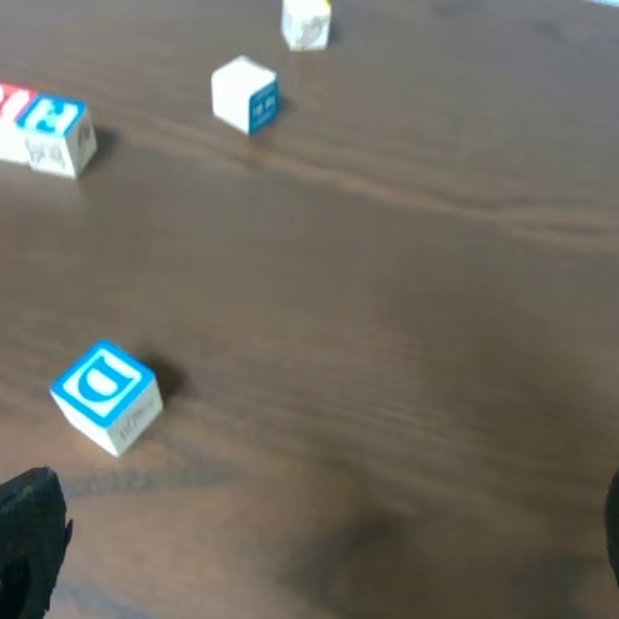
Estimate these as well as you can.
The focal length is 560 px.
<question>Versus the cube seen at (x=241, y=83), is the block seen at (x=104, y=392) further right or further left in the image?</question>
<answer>left</answer>
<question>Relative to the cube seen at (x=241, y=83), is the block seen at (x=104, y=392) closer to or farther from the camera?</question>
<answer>closer</answer>
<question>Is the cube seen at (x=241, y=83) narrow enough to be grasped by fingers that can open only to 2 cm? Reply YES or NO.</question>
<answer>NO</answer>
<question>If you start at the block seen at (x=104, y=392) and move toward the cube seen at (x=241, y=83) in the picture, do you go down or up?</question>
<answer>up</answer>
